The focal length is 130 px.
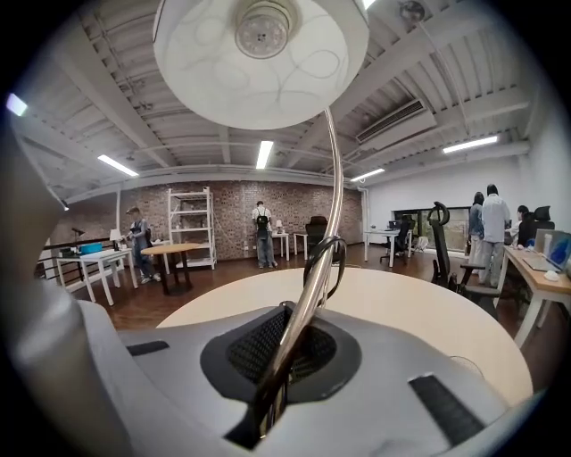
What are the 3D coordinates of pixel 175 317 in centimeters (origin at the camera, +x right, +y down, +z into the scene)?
(-37.3, 28.4, 32.7)

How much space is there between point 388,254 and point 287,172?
4.015 metres

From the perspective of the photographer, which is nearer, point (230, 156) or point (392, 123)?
point (392, 123)

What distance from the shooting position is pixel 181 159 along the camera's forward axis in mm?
2949

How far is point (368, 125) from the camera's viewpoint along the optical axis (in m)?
2.135

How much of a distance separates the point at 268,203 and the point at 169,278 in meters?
3.312

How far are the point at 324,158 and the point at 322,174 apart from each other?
2.174 feet

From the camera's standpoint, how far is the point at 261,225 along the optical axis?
311.5 cm

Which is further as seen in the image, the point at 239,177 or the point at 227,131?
the point at 239,177

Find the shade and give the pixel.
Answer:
(259, 54)

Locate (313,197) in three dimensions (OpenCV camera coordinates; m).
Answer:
(0.953, -1.242, 4.738)

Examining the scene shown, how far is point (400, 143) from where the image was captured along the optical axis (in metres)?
2.140

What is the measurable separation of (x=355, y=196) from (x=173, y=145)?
6.307 m

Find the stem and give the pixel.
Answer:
(311, 289)

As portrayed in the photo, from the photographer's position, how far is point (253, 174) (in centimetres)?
393.2

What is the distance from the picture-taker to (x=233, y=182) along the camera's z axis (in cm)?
377.3

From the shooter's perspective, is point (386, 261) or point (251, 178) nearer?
point (386, 261)

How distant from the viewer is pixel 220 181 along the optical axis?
11.964ft

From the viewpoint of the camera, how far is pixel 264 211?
3.200 meters
